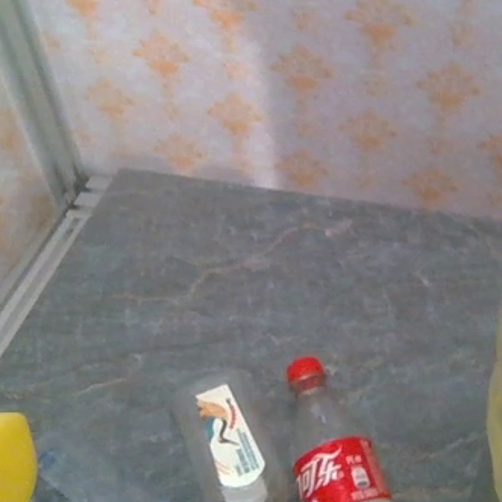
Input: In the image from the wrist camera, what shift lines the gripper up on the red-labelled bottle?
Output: Move 1.5 cm right and 27.4 cm down to align with the red-labelled bottle.
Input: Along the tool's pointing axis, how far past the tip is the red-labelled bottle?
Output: Estimated 20.6 cm.
